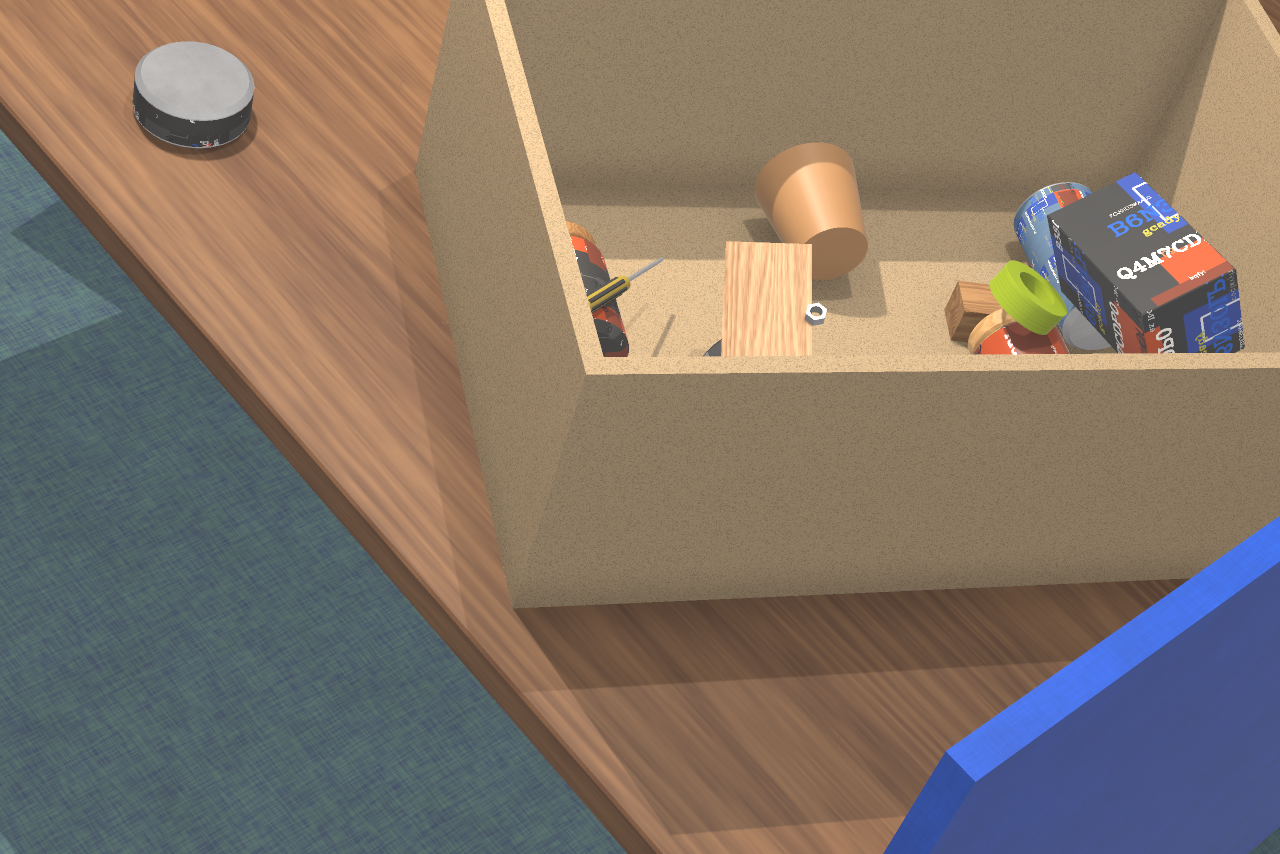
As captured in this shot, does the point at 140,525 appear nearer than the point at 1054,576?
No

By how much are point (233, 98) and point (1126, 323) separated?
651 millimetres

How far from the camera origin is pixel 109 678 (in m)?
2.100

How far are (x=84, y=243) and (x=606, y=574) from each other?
1.300 metres

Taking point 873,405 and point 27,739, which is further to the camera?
point 27,739

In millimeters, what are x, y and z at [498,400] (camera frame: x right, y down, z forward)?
(-90, -17, 1389)

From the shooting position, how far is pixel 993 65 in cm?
163.9

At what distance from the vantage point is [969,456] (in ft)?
4.418

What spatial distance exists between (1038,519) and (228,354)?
546 mm

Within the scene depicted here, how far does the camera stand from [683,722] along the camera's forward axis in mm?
1338

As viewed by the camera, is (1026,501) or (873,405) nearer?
(873,405)

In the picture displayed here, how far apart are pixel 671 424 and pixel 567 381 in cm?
6.6

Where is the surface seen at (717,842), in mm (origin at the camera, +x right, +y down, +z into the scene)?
(46, 246, 1286)

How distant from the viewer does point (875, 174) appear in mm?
1703

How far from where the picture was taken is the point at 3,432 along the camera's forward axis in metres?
2.265

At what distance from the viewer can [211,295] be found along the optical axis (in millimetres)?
1480

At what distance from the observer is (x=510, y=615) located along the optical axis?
1.361m
